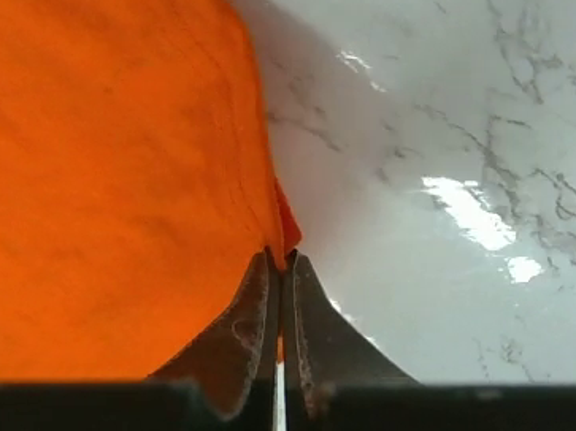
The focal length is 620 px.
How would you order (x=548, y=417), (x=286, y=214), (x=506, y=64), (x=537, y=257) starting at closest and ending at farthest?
(x=548, y=417), (x=506, y=64), (x=537, y=257), (x=286, y=214)

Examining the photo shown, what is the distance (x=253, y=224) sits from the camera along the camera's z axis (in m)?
0.187

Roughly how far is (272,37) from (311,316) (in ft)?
0.274

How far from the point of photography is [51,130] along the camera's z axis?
198 mm

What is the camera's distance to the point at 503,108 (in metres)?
0.144

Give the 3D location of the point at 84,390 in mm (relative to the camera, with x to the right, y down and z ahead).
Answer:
(-11, 10, 35)

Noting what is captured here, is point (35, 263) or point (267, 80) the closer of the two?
point (267, 80)

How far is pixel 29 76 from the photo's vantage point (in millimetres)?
191

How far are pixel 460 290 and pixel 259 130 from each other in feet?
0.235

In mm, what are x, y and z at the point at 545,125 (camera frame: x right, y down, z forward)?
(60, -21, 143)

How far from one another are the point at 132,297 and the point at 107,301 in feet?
0.042

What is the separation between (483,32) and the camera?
0.137 m

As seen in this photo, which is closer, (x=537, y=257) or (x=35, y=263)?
(x=537, y=257)

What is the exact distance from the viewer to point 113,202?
203mm

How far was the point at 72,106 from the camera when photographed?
0.191 metres

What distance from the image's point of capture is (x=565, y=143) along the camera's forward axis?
14.3cm

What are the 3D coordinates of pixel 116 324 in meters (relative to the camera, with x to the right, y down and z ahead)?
(-0.063, 0.040, 0.232)

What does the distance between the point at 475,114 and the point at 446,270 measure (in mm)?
47

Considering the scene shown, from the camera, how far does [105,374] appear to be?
0.248 meters

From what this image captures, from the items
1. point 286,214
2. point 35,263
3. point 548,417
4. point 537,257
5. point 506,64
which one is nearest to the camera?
point 548,417

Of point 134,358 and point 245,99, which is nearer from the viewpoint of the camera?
point 245,99

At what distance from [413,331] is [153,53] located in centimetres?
11.1
